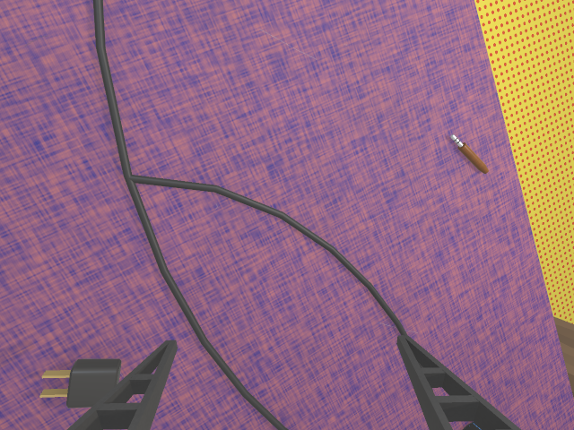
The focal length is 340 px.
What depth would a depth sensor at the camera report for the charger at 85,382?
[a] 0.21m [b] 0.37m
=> [a] 0.21m
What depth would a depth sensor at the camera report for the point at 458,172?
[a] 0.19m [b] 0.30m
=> [b] 0.30m
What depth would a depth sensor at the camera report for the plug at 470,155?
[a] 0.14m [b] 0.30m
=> [b] 0.30m
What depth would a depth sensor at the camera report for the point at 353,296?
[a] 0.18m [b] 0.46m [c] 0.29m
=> [c] 0.29m
